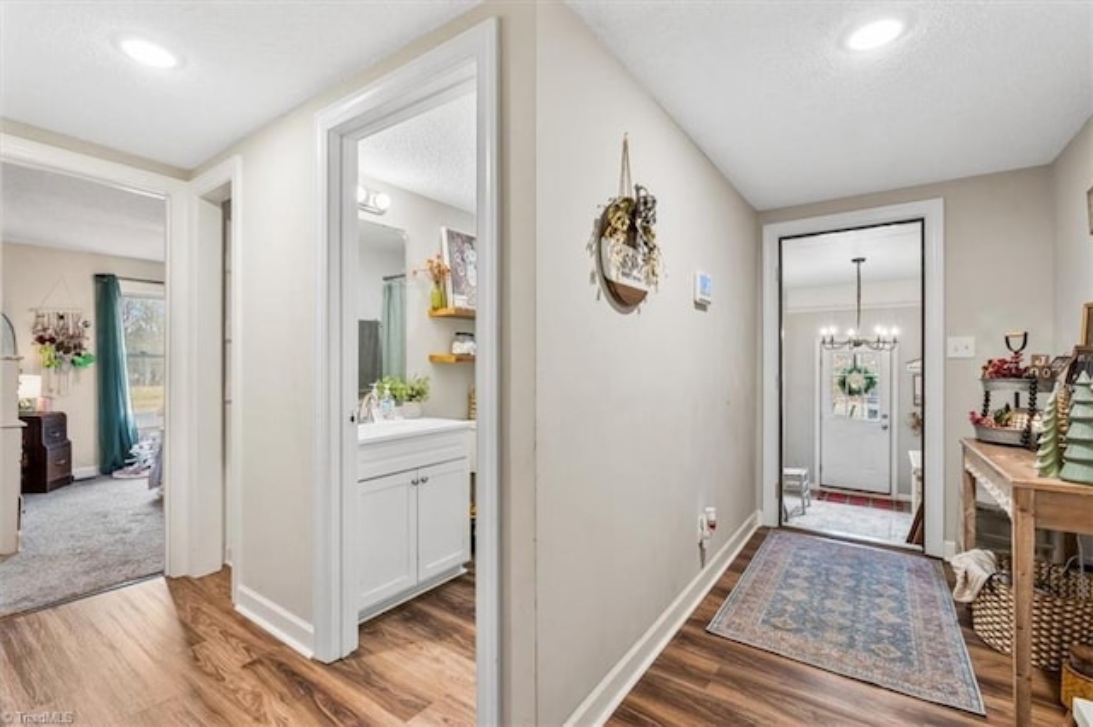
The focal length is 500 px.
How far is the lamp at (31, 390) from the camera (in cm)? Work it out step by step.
Edges: (30, 374), (29, 410)
Actual size ≈ 36.2 cm
Apparent size = √((30 − 29)² + (410 − 374)²) = 36 px
Distance from the camera = focal length × actual size ÷ apparent size = 500 × 36.2 ÷ 36 = 502.8 cm
